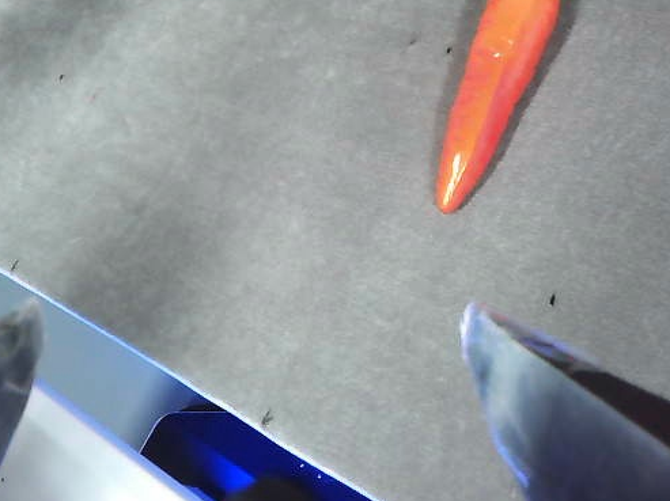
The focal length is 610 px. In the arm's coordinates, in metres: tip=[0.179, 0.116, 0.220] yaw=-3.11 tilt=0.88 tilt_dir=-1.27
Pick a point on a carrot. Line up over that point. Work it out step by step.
Carrot: pixel (492, 69)
Spot straight below the gripper: (381, 432)
Error right in the picture: about 0.081 m
Error up in the picture: about 0.182 m
Picture right, in the arm's axes = (cos(yaw), sin(yaw)) = (cos(-3.11), sin(-3.11)) = (-1.000, -0.032)
Picture up, in the arm's axes = (-sin(yaw), cos(yaw)) = (0.032, -1.000)
Move = error right * picture right + error up * picture up = 0.081 * (-1.000, -0.032) + 0.182 * (0.032, -1.000) = (-0.075, -0.185) m
Goal = tip + move = (0.179, 0.116) + (-0.075, -0.185) = (0.104, -0.069) m
Distance to move = sqrt((-0.075)^2 + (-0.185)^2) = 0.200 m
Lined up already (within 0.02 m)? 0.200 >= 0.02, so no
